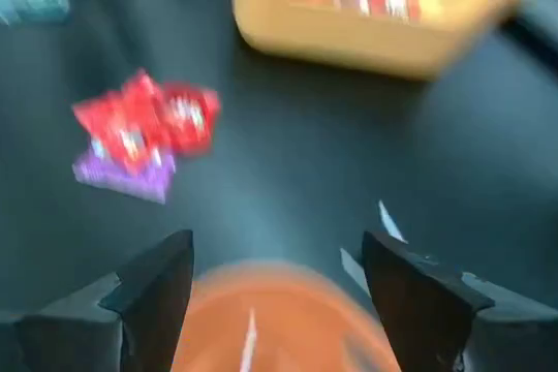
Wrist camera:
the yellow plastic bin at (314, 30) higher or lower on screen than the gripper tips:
higher
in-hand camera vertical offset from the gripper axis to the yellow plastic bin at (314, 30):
up by 0.08 meters
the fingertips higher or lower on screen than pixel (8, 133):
lower
